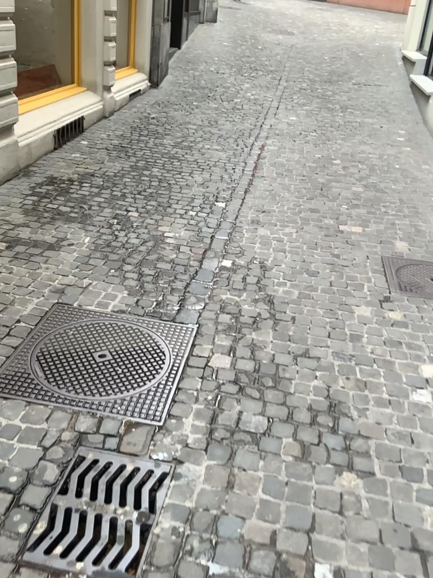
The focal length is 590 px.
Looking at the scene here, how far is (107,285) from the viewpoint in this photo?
3.48 m

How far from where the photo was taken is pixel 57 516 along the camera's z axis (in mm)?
2057

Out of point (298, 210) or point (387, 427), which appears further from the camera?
point (298, 210)

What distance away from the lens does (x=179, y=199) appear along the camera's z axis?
15.7 ft

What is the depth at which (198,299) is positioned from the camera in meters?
3.44

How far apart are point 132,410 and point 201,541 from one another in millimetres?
705

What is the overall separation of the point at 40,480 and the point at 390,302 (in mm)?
2259

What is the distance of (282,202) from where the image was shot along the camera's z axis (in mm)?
4929

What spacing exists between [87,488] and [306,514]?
2.57 feet

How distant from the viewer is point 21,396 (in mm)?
2527

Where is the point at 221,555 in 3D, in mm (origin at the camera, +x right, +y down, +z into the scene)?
(14, 850, 1933)

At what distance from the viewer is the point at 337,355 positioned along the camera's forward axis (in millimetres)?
3015

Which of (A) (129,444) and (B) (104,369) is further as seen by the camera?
(B) (104,369)

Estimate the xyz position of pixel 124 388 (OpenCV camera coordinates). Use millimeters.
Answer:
(-414, 444, 2656)

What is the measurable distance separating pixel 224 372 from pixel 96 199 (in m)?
2.32

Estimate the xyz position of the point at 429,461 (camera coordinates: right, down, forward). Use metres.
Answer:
(0.84, 0.68, 2.39)

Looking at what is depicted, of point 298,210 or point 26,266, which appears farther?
point 298,210

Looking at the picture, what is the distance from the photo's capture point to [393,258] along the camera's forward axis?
4.11 meters

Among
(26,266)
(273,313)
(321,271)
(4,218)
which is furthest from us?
(4,218)

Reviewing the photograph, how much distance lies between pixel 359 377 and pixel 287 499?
0.89 metres

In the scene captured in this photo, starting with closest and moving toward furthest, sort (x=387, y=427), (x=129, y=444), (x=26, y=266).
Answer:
(x=129, y=444) < (x=387, y=427) < (x=26, y=266)

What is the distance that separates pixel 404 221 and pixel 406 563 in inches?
128

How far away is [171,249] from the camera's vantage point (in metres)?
3.99
